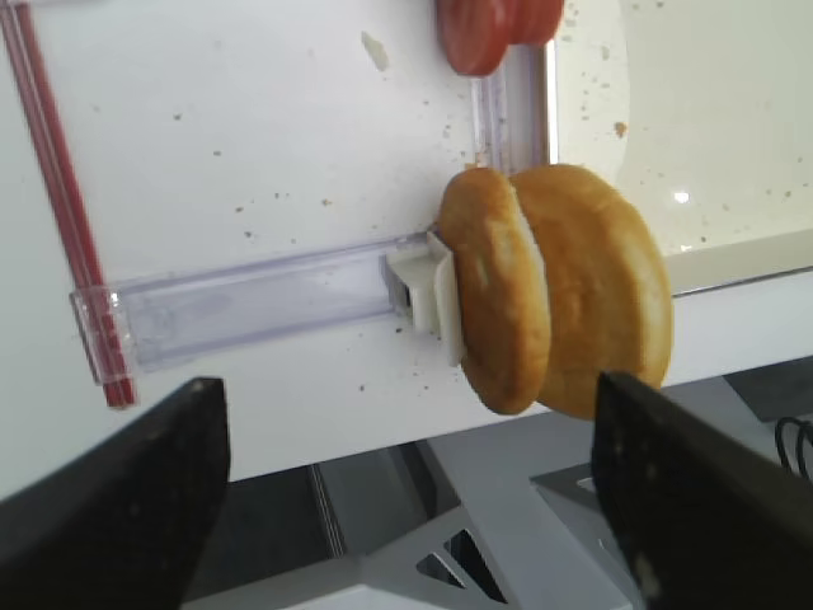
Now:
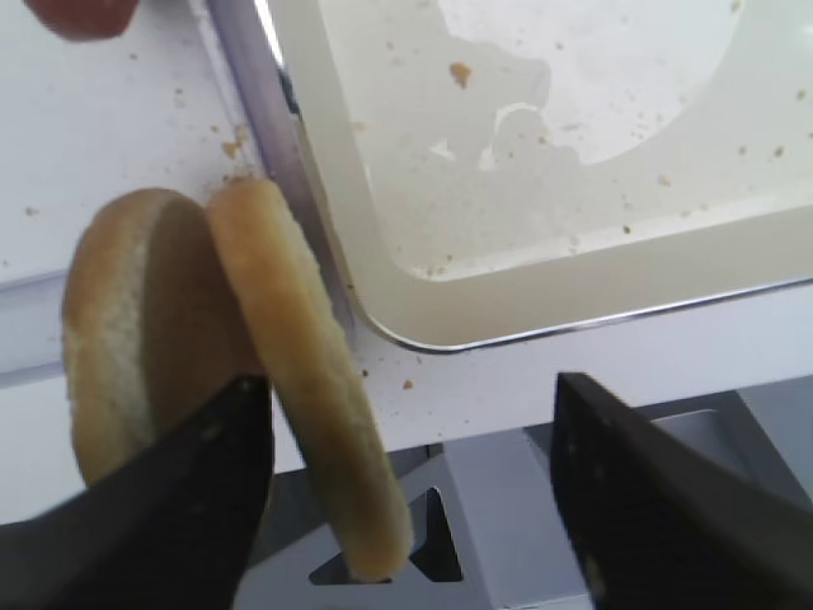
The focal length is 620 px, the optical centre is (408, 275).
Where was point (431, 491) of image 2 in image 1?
[463, 532]
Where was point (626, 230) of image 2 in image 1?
[704, 240]
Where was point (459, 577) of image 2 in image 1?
[503, 600]
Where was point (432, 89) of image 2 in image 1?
[602, 137]
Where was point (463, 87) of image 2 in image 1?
[620, 137]
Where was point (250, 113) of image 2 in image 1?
[488, 144]
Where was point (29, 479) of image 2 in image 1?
[240, 440]
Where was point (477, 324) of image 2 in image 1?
hidden
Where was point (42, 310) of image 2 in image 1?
[307, 281]
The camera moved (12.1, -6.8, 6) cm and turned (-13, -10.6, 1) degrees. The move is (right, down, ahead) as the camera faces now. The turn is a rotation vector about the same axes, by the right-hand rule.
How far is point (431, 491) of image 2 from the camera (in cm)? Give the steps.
Same point in image 1: (463, 532)
Lens distortion: small
Without the rotation = (463, 532) rotated by (13, 10.6, -1) degrees = (578, 382)
Shift in x = 578 − 431 = 147 px
Pixels from centre = 578 − 408 = 170 px
Depth = (focal length × move right − pixels from centre × move ahead) / shift = (620 × 12.1 − 170 × 6) / 147 = (7502 − 1020) / 147 = 6482 / 147 = 44.1 cm
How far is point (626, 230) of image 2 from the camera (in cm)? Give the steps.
Same point in image 1: (704, 240)
Lens distortion: small
Without the rotation = (704, 240) rotated by (13, 10.6, -1) degrees = (876, 73)
Shift in x = 876 − 626 = 250 px
Pixels from centre = 876 − 408 = 468 px
Depth = (focal length × move right − pixels from centre × move ahead) / shift = (620 × 12.1 − 468 × 6) / 250 = (7502 − 2808) / 250 = 4694 / 250 = 18.8 cm
